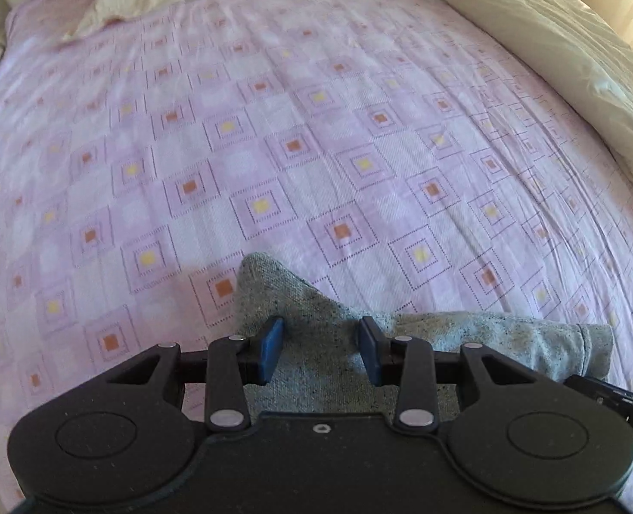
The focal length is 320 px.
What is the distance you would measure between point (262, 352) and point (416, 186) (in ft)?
0.652

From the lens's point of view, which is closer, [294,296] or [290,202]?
[294,296]

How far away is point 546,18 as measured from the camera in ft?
1.301

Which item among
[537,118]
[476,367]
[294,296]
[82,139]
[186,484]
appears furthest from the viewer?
[537,118]

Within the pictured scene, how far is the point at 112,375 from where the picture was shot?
71 mm

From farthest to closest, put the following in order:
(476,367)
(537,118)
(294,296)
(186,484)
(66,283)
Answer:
(537,118) > (66,283) > (294,296) > (476,367) > (186,484)

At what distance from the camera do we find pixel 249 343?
0.342 ft

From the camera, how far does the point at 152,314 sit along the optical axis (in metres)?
0.188

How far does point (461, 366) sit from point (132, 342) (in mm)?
189

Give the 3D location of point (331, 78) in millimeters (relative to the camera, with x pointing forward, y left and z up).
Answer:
(289, -15, 180)

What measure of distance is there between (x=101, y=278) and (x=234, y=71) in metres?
0.234

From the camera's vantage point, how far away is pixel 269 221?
22.3 cm

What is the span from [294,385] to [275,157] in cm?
17.3

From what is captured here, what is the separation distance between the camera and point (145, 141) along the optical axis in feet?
0.787

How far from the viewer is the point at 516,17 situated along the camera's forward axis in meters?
0.345

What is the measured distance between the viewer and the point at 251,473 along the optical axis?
0.153 ft

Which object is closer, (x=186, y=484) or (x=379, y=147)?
(x=186, y=484)

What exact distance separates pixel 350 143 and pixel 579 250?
25.2cm

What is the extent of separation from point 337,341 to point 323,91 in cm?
23.7

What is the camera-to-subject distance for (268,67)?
0.288 m

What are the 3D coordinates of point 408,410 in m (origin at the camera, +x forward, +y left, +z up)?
(0.062, -0.020, -0.033)

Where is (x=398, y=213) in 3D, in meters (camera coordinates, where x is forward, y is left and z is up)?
(0.237, -0.062, 0.033)

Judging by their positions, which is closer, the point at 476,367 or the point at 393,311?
the point at 476,367
